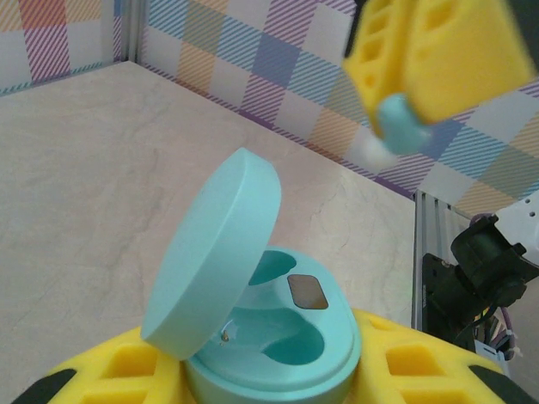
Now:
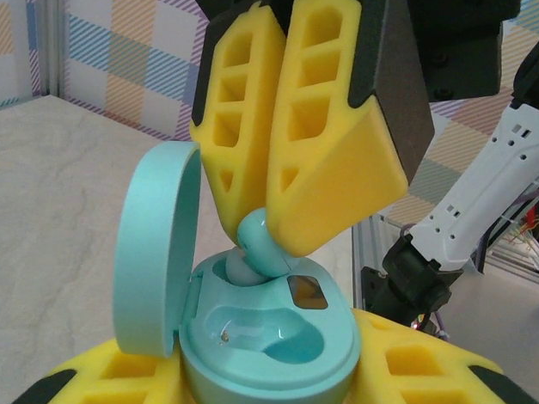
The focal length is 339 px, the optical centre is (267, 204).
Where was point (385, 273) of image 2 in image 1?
[450, 262]
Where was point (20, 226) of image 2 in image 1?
[100, 177]
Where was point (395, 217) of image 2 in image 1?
[463, 207]
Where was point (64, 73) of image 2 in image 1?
[142, 40]
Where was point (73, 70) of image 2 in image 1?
[151, 37]
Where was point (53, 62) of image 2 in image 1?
[134, 29]
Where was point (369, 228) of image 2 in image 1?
[434, 214]
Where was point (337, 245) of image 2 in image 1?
[397, 228]
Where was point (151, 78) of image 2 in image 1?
[223, 47]
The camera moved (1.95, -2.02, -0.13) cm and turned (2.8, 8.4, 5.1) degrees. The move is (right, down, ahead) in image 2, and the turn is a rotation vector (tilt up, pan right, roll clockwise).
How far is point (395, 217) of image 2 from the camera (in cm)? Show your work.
Match in image 1: (463, 207)
Lens distortion: small
Without the rotation = (463, 207) rotated by (-2.8, -8.4, -5.1) degrees = (402, 209)
Shift in y = 209 − 217 = -8 px, too small to triangulate
Depth by eye ≈ 77.9 cm
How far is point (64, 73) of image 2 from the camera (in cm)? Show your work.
Match in image 1: (142, 40)
Lens distortion: small
Without the rotation = (142, 40) rotated by (-2.8, -8.4, -5.1) degrees = (71, 64)
Shift in y = 64 − 73 = -9 px, too small to triangulate
Depth by eye ≈ 75.1 cm
